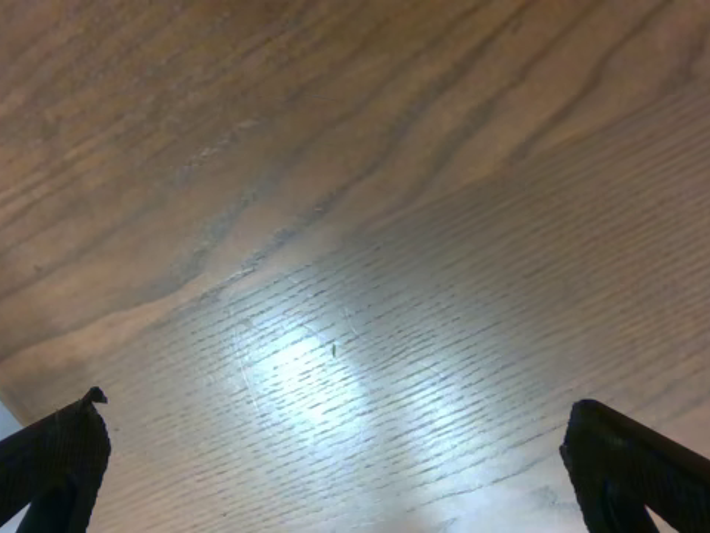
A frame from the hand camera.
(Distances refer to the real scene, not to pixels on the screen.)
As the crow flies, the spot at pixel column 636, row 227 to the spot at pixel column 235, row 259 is 183mm.
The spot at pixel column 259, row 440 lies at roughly 258mm from the camera.
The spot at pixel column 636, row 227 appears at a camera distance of 222mm.
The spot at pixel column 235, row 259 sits 221mm from the camera.
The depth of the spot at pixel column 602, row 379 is 251mm.
